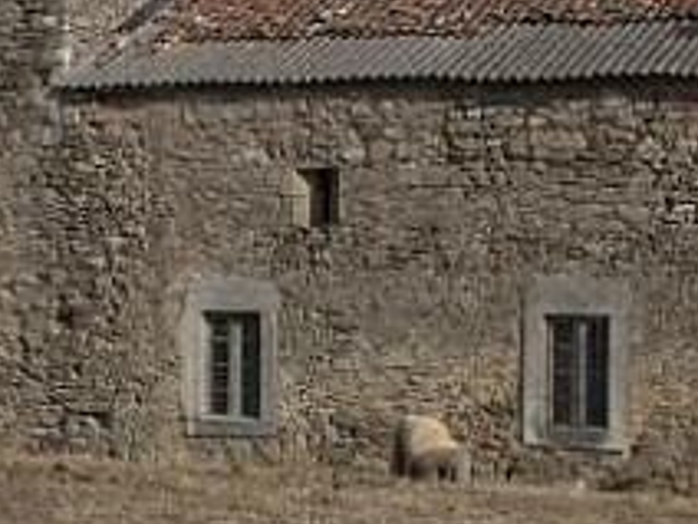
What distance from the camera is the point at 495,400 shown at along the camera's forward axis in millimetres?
22543

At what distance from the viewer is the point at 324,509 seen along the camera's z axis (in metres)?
19.4

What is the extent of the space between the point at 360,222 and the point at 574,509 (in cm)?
411

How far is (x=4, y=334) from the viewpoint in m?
23.9

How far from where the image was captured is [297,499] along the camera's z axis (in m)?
20.0

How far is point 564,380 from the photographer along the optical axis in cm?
2240

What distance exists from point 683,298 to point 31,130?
6.06 metres

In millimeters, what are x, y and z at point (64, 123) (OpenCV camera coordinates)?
(-2545, -1240, 23779)

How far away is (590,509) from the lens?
64.8ft

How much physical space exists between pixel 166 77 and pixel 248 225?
1.50 metres

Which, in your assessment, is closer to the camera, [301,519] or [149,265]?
[301,519]

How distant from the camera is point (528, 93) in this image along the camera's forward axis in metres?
22.3

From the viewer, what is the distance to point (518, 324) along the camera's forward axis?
73.6 ft

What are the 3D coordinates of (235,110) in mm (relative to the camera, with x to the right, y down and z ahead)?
(-990, -1319, 23252)

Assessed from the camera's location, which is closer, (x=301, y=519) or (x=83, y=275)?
(x=301, y=519)

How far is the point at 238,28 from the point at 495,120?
9.61ft

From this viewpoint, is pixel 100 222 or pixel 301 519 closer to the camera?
pixel 301 519

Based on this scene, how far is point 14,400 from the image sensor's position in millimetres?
23943

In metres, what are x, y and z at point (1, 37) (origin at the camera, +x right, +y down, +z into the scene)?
(-3.13, -2.02, 23.96)

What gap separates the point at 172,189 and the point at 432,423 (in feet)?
10.5

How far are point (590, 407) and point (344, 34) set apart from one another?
4.01 meters
